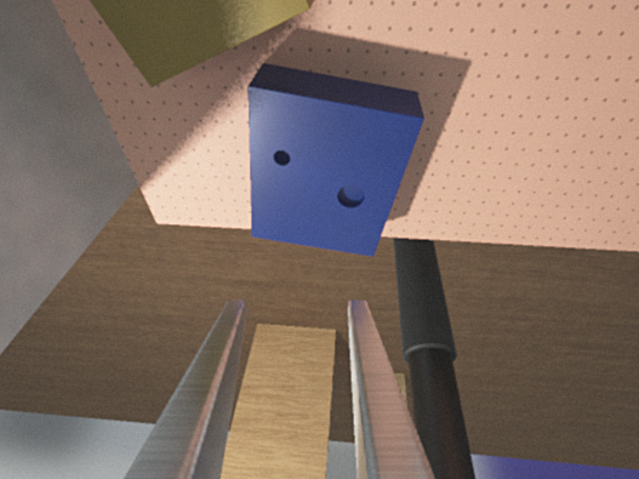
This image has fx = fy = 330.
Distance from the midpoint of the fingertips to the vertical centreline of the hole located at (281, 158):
5.4cm
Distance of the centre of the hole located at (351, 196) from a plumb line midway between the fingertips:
7.6cm
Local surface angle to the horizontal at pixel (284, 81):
90 degrees
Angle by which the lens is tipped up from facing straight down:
43 degrees
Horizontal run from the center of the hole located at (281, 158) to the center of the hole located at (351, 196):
7.1cm
